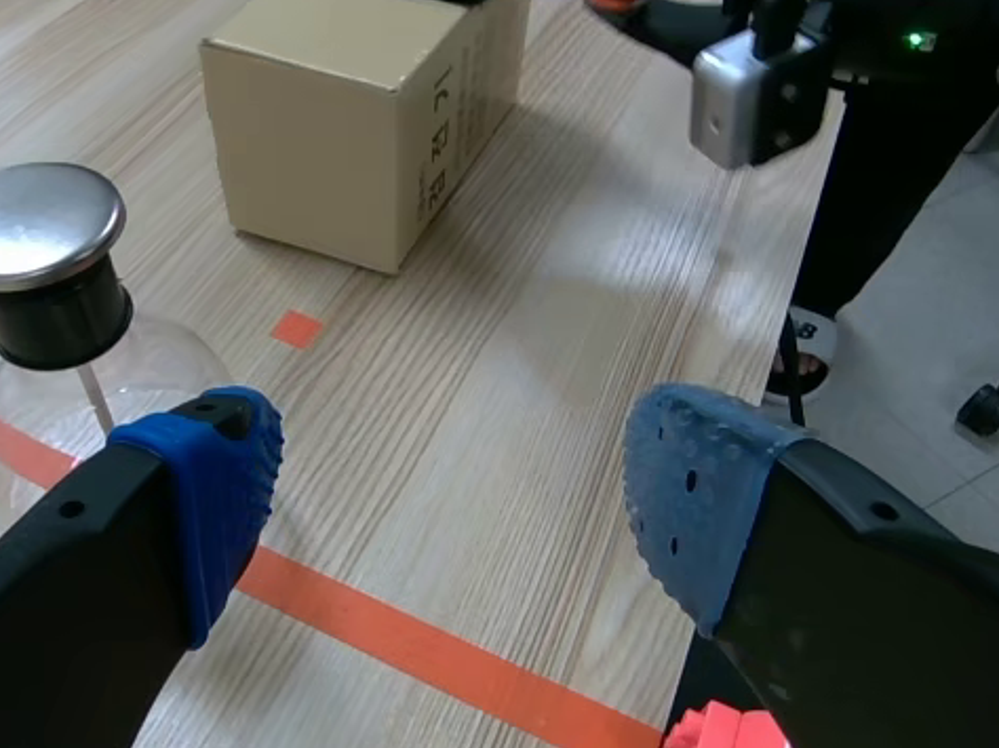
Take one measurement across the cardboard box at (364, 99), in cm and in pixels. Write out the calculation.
Real size: about 13.7 cm
Opposite edges: (240, 12), (464, 170)
Size in the image = sqrt((464 - 240)^2 + (170 - 12)^2) = 274 px
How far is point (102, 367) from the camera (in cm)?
24.2
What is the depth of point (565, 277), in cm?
41.2
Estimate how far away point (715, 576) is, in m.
0.114
